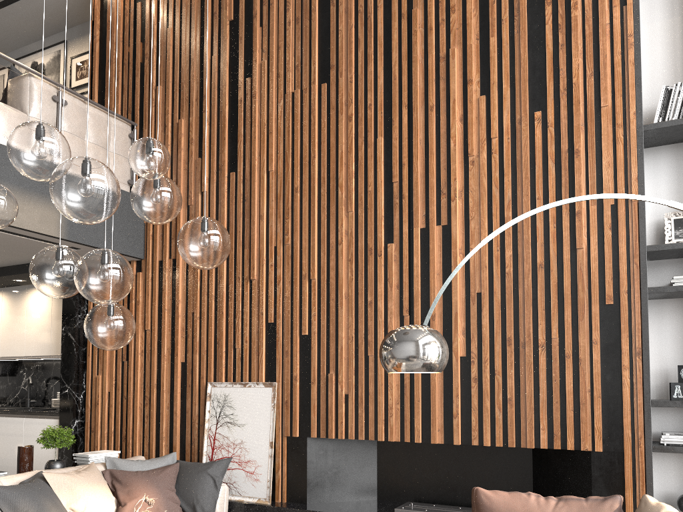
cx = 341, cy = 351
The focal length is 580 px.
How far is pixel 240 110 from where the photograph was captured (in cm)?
522

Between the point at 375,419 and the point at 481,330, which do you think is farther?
the point at 375,419

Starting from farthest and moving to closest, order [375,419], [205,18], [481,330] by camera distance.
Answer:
[205,18]
[375,419]
[481,330]

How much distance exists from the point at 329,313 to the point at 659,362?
8.00 feet

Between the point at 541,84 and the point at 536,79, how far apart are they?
2.0 inches

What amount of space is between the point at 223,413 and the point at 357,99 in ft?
9.34

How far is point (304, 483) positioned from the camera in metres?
4.78

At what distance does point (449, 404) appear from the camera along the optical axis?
4.25 metres

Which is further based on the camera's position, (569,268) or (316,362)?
(316,362)

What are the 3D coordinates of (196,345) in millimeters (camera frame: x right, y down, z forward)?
(-1317, -55, 5300)

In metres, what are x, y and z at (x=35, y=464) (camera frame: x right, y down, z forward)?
(-3.19, 1.18, 6.07)

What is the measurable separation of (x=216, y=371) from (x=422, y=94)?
9.40 ft

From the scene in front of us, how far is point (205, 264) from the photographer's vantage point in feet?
8.54

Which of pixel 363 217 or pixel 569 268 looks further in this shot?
pixel 363 217

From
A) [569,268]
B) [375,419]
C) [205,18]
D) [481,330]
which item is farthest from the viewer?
[205,18]

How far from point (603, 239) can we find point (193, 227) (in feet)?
8.87

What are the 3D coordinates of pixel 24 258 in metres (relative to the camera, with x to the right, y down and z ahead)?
(-3.06, -0.89, 5.63)

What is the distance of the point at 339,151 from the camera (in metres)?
4.73

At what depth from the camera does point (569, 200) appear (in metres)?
2.72

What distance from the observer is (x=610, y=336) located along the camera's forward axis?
380cm

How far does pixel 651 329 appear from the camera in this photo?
412 centimetres

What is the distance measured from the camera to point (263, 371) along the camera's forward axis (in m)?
4.96

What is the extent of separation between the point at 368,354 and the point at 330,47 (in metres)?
2.57
